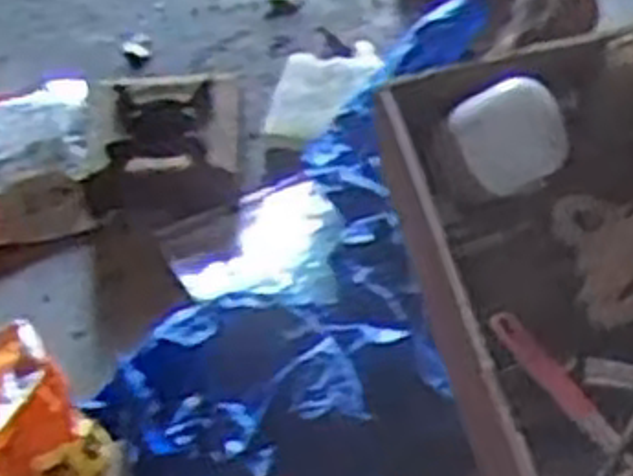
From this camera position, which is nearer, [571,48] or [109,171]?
[571,48]

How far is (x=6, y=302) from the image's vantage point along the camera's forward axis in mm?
1528

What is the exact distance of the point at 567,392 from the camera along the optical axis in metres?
0.820

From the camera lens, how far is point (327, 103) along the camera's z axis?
1654mm

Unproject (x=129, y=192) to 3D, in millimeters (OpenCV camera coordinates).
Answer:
(-230, -56, 1539)

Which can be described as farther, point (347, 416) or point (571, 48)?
point (347, 416)

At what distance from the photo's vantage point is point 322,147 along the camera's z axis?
156.3 cm

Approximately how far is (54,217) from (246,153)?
0.255m

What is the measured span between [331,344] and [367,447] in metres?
0.111

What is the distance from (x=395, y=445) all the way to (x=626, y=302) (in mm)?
336

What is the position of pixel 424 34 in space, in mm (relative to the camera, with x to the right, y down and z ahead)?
(149, -279, 1720)

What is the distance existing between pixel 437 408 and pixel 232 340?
22.3 cm

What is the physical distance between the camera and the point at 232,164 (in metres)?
1.550

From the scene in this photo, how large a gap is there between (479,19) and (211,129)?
1.385 feet

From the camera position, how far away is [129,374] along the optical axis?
1270mm

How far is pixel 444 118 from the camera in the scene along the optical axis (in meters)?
0.923

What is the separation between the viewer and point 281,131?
1634 millimetres

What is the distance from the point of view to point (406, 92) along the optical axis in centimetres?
91.8

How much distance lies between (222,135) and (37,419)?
0.609m

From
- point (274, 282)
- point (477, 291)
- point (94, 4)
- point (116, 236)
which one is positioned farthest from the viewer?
point (94, 4)

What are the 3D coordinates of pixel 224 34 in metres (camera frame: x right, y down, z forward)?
(-0.131, -0.291, 1.804)

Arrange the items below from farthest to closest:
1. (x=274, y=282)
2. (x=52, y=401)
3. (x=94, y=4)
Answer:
(x=94, y=4) > (x=274, y=282) > (x=52, y=401)

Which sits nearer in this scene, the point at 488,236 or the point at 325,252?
the point at 488,236
